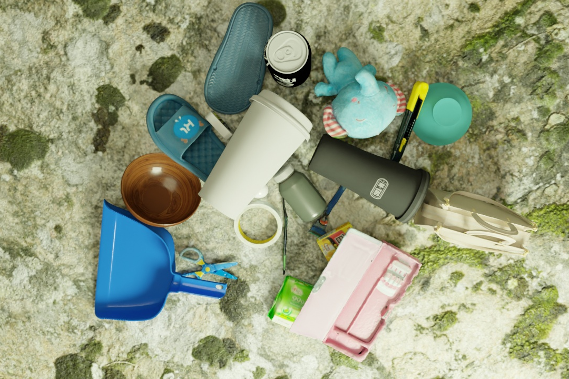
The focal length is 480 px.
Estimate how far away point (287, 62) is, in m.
0.825
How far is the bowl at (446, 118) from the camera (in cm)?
91.6
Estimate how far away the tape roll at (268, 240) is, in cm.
94.3
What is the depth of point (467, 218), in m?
0.805
